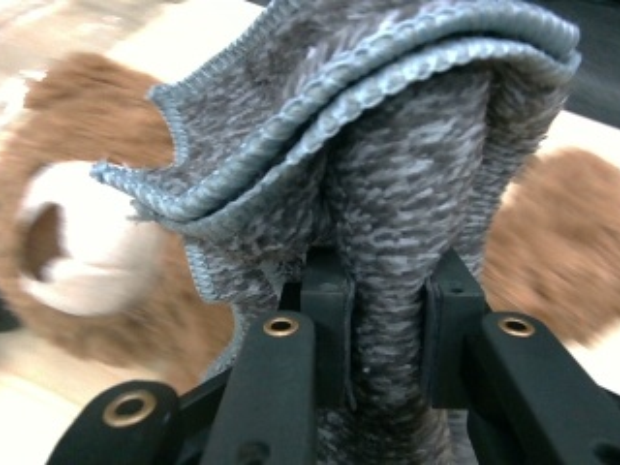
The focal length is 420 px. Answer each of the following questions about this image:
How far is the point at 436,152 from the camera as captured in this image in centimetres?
7.2

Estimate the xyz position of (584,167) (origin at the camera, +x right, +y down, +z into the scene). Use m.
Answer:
(0.220, -0.052, 0.322)

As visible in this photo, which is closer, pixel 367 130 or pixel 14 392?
pixel 367 130

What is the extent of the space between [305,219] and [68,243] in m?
0.147

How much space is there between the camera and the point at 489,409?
0.214ft

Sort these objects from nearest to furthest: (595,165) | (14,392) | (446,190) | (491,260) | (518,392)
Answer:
(518,392)
(446,190)
(14,392)
(491,260)
(595,165)

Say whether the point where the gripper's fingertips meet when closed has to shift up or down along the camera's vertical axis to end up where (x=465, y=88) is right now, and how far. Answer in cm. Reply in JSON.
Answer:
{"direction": "up", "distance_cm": 3.1}

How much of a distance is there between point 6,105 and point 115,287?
0.239m

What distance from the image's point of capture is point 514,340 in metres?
0.065

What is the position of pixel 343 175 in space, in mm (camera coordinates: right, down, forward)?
(6, -11, 77)

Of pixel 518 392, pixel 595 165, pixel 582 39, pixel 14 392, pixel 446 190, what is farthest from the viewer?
pixel 582 39

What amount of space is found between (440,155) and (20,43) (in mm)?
446

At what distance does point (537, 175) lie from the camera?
1.029 feet

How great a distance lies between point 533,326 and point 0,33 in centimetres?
49.1

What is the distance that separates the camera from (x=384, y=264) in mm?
80

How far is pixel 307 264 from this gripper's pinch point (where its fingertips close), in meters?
0.030

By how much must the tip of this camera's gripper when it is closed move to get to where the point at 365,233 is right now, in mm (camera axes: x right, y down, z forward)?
(-6, -6, -32)

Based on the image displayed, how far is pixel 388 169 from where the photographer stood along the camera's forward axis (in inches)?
2.88

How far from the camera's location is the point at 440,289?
7.5 cm

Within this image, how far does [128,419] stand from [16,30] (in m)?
0.468

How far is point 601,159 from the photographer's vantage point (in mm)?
328

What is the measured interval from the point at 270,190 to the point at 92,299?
0.158m

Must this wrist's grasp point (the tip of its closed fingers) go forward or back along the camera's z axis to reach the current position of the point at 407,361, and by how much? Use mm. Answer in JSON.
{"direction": "back", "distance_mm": 28}

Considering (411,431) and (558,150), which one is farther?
(558,150)

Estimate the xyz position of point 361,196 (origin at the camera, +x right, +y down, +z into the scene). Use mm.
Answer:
(10, -7, 77)

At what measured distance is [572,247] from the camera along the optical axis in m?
0.281

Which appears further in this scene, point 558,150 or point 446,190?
point 558,150
